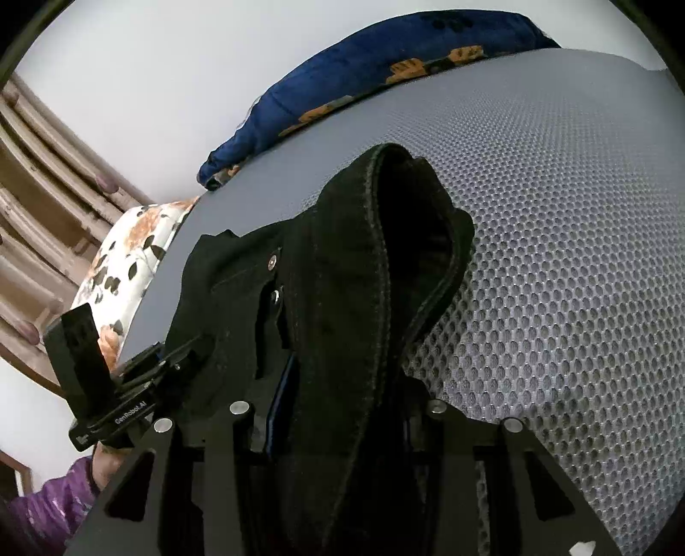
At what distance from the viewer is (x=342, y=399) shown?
8.4 cm

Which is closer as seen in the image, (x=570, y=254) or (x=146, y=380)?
(x=570, y=254)

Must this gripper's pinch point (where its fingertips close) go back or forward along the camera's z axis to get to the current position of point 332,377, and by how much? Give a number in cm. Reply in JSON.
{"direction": "back", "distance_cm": 4.0}

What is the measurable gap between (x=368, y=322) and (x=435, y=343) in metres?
0.057

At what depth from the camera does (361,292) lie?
9.3 cm

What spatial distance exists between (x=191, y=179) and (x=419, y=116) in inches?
33.12

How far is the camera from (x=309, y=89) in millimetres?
369

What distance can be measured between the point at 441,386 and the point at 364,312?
0.063m

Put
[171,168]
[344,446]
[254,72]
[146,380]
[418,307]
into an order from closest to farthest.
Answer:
[344,446] < [418,307] < [146,380] < [254,72] < [171,168]

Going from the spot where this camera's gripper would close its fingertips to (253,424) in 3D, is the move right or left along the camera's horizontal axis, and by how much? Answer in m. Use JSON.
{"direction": "left", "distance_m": 0.030}

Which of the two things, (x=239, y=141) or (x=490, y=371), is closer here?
(x=490, y=371)

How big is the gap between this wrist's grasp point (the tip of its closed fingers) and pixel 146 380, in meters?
0.154

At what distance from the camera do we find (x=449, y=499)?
1.66 inches

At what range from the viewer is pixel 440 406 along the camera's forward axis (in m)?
0.076

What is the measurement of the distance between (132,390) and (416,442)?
192mm

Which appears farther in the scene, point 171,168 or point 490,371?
point 171,168

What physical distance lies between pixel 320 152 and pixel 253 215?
0.126 meters

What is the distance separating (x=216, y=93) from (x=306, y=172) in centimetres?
47.3

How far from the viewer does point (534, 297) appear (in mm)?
111

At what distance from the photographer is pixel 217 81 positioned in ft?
1.450

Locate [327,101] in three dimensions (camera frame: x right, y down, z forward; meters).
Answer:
(-0.032, -0.334, 0.382)

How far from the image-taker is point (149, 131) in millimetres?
577

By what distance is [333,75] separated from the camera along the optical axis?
34.1cm

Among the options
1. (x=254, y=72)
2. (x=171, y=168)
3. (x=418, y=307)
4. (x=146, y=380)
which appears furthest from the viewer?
(x=171, y=168)

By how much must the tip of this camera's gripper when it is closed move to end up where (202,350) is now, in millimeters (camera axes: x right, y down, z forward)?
(-114, 11, 55)

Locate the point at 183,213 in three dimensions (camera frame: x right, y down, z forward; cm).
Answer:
(-49.9, -23.6, 68.3)

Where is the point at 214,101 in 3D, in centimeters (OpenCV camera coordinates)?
(-34.0, -49.0, 49.5)
